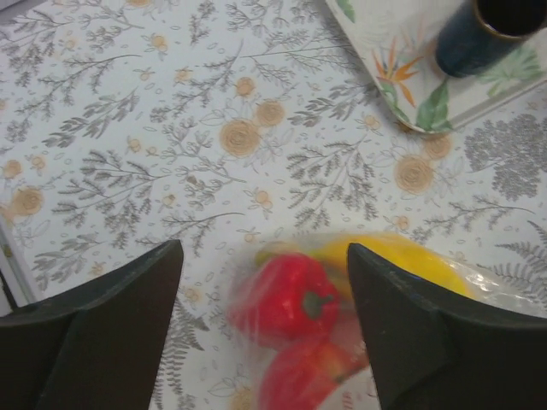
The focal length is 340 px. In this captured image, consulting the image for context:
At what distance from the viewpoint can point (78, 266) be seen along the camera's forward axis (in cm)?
32.6

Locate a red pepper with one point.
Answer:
[286, 299]

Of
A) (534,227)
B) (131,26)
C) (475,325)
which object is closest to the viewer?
(475,325)

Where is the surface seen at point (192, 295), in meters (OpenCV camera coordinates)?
(-0.072, 0.085, 0.324)

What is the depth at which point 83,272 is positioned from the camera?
12.82 inches

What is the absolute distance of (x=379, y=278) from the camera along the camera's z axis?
104 millimetres

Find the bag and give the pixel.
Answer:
(342, 342)

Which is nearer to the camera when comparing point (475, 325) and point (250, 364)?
point (475, 325)

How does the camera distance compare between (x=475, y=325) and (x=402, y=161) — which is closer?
(x=475, y=325)

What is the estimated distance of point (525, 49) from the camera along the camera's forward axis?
1.167 feet

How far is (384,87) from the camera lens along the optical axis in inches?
13.75

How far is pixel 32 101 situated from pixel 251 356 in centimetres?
34.4

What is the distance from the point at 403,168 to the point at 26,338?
346mm

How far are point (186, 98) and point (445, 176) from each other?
280 mm

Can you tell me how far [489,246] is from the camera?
1.096 feet

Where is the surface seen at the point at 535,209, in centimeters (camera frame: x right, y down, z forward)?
(27.5, 0.2, 33.9)

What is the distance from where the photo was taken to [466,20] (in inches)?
11.30

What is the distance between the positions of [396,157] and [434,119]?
0.190 ft

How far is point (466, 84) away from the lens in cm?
35.0
